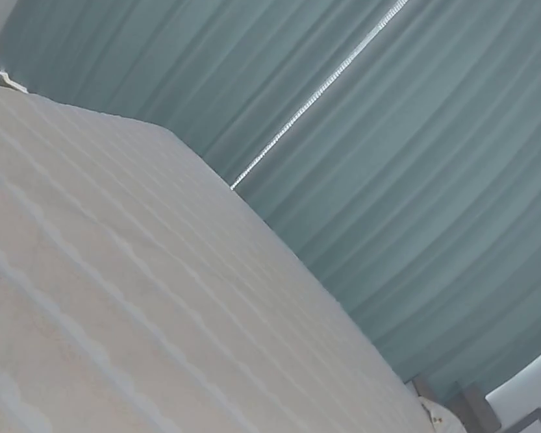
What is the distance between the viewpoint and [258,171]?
4.966ft

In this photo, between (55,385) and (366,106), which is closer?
(55,385)

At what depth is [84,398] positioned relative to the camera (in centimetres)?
17.7

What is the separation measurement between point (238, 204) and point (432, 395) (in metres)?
1.40

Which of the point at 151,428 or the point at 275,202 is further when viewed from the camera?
the point at 275,202

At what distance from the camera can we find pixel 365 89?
1.47 metres

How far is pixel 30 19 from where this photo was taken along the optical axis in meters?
1.47

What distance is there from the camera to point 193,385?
0.924 ft

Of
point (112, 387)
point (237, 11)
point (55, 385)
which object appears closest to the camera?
point (55, 385)

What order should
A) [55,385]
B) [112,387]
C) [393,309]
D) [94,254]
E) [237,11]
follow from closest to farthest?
1. [55,385]
2. [112,387]
3. [94,254]
4. [237,11]
5. [393,309]

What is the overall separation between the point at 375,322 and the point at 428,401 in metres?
0.43

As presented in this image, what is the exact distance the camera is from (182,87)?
1.49m

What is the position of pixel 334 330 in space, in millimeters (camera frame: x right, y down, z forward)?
(176, 284, 881)

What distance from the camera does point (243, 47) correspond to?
4.787 ft

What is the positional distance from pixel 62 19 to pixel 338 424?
205.1cm

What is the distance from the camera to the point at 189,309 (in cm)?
37.5

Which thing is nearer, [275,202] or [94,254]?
[94,254]

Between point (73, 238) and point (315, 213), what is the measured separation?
1301mm

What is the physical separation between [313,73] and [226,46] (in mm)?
381

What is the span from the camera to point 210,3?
1.43 metres

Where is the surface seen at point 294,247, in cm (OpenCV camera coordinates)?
(10.8, 13.2, 155.5)

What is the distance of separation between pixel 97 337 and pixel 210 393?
129mm

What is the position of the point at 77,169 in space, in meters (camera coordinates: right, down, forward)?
(-0.259, -0.075, 0.418)
